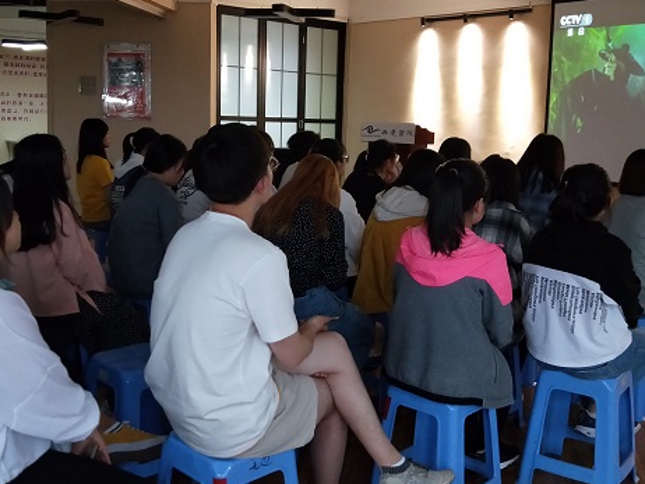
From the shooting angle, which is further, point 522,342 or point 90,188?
point 90,188

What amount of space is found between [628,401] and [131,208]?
2123 mm

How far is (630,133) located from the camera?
255 inches

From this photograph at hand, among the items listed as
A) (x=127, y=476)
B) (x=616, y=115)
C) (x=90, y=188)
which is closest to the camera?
(x=127, y=476)

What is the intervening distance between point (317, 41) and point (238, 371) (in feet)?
24.4

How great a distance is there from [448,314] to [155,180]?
155 cm

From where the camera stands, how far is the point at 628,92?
6.45m

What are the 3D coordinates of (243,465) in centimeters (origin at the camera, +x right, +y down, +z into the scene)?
(-20, 57, 193)

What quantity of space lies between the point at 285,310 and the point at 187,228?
34 cm

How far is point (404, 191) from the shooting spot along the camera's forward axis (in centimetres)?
309

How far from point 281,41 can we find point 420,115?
1.85 meters

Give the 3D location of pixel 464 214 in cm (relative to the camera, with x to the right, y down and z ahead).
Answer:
(44, -9, 232)

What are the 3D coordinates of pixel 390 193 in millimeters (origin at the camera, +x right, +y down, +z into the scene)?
(286, -207, 3122)

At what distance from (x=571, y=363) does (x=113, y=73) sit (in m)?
6.71

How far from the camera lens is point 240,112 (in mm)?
8351

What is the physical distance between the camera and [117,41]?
26.2 ft

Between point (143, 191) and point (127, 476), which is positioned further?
point (143, 191)

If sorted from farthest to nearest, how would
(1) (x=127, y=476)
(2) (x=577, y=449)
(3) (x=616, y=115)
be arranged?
(3) (x=616, y=115) > (2) (x=577, y=449) > (1) (x=127, y=476)

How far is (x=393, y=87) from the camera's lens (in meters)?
8.53

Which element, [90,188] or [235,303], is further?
[90,188]

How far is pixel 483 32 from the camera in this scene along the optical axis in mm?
7609

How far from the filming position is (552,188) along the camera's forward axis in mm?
3491

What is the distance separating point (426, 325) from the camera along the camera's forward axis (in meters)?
2.33
